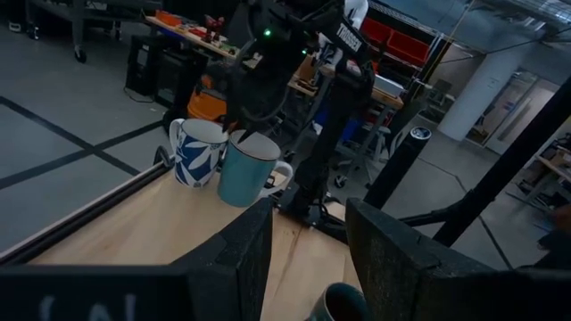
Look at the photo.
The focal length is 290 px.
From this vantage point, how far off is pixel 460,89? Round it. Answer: 4.93 metres
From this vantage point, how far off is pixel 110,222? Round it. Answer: 0.56 metres
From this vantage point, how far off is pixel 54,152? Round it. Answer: 1.89 metres
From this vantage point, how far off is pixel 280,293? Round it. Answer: 0.59 metres
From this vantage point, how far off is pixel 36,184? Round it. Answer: 1.64 metres
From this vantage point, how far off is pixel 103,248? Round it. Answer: 0.51 metres
